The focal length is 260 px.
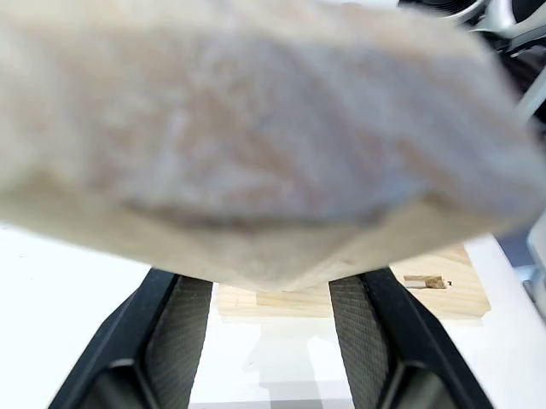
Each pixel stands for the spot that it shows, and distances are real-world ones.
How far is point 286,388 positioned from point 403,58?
9.28 inches

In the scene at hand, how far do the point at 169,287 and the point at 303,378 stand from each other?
0.653 feet

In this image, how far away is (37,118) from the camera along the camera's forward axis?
4.0 cm

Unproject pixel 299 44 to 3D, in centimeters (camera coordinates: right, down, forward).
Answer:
(0.5, -3.2, 4.6)

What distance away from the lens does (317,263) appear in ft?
0.209

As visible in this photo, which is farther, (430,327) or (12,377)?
(12,377)

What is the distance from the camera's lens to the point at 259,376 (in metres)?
0.221

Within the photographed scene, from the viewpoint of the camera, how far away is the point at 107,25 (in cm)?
4.6

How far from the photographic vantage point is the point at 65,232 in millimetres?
48

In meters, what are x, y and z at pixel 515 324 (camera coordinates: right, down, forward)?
(0.228, 0.095, 0.241)

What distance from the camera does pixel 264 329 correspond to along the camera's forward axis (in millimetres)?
242

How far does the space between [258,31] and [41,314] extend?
0.331m

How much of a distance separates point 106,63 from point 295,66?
3.2cm

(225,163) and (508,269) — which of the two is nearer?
(225,163)

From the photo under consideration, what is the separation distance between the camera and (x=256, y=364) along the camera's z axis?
226 mm

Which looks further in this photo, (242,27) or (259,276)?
(259,276)

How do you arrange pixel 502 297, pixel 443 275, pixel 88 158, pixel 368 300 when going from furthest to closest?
pixel 502 297, pixel 443 275, pixel 368 300, pixel 88 158

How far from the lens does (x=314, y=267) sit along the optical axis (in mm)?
66

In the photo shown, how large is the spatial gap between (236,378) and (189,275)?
0.629ft

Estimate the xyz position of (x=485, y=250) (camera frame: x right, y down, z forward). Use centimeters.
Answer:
(23.5, 3.0, 28.8)

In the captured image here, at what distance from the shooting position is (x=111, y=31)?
45 mm

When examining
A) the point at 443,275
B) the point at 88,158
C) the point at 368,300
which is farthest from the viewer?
the point at 443,275
